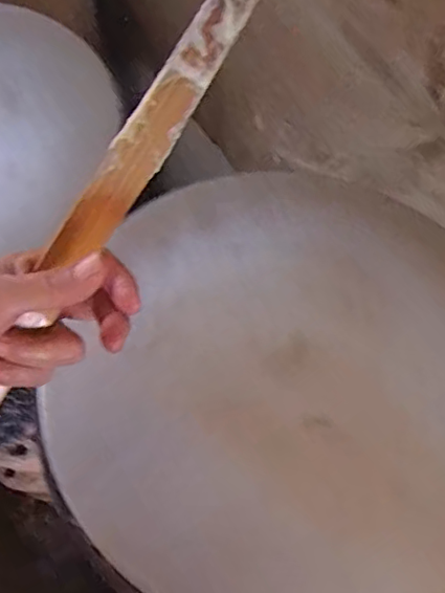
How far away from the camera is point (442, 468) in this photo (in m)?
0.451

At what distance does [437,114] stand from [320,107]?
250 millimetres

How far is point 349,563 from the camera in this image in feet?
1.392

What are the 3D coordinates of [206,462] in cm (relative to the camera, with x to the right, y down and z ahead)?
(-1.2, 12.8, 45.7)

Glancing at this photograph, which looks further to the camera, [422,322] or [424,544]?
[422,322]

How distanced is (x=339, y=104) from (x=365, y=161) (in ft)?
0.359

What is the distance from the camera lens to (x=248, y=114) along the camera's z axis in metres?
0.917

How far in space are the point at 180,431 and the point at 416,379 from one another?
0.630ft

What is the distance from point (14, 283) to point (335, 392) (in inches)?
11.17

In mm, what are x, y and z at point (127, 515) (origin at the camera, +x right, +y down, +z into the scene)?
(-70, 162, 436)

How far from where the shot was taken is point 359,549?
428 millimetres

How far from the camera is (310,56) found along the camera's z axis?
2.683 ft

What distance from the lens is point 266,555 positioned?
43.3cm

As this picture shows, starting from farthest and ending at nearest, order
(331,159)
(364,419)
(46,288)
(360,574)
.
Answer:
1. (331,159)
2. (364,419)
3. (360,574)
4. (46,288)

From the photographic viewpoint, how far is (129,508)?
0.438 metres

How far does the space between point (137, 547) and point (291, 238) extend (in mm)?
287

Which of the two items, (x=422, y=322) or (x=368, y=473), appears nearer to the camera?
(x=368, y=473)

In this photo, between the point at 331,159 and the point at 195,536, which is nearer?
the point at 195,536

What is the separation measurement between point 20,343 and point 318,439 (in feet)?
0.835

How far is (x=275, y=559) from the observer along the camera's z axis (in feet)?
1.415

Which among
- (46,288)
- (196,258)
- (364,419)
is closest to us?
(46,288)

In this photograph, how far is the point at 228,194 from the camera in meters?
0.564

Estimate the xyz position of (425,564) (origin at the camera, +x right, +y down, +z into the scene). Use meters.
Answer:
(0.140, 0.185, 0.416)
